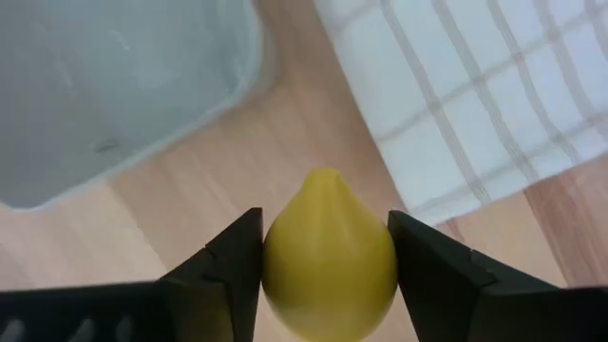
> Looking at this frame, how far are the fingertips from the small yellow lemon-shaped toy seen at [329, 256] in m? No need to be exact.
0.03 meters
